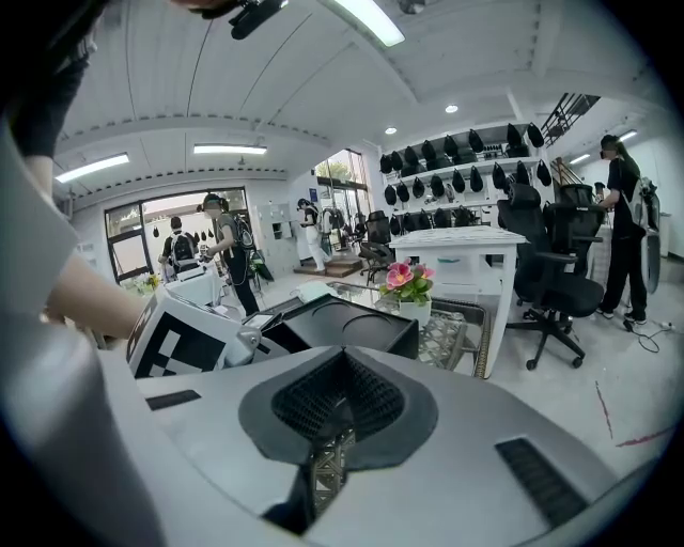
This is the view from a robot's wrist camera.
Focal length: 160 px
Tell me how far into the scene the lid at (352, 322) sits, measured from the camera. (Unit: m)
0.290 m.

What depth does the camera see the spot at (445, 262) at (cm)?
100.1 cm.

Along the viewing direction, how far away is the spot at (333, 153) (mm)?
3111 mm.

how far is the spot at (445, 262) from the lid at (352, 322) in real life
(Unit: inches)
39.0 in.

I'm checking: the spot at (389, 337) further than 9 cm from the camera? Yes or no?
Yes.

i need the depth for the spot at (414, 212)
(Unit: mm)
1942 mm.

